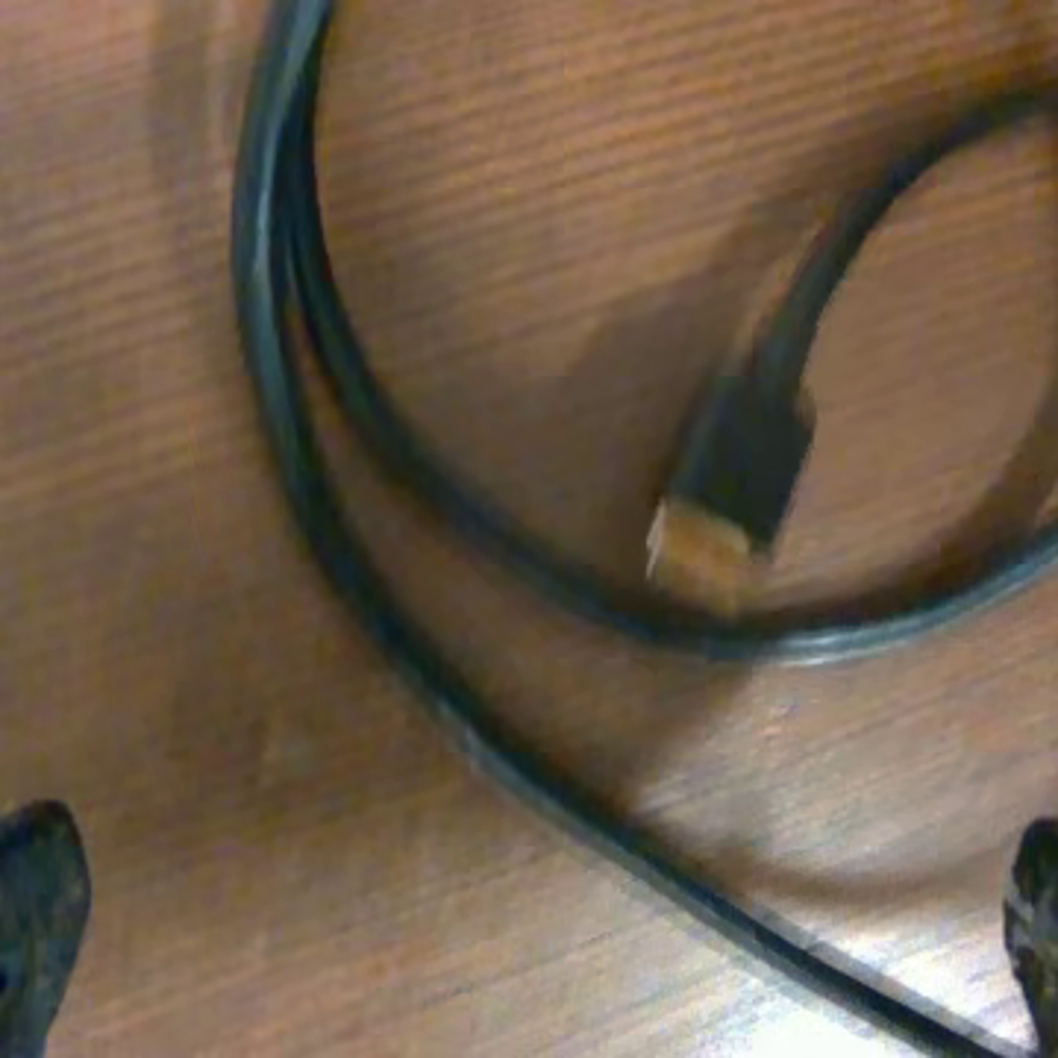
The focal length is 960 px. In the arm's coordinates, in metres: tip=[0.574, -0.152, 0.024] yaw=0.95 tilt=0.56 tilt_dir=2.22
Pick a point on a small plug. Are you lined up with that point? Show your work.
Small plug: at (724, 504)
Where the gripper would land: (516, 820)
Offset right in the image: about 0.027 m
Offset up in the image: about 0.040 m
Image right, in the arm's axes = (cos(yaw), sin(yaw)) = (cos(0.95), sin(0.95)) = (0.582, 0.813)
Image up, in the arm's axes = (-sin(yaw), cos(yaw)) = (-0.813, 0.582)
Move = offset right * image right + offset up * image up = 0.027 * (0.582, 0.813) + 0.040 * (-0.813, 0.582) = (-0.017, 0.045) m
Goal = tip + move = (0.574, -0.152) + (-0.017, 0.045) = (0.557, -0.107) m
Distance to move = sqrt((-0.017)^2 + 0.045^2) = 0.048 m
Lined up (within 0.02 m)? 0.048 >= 0.02, so no
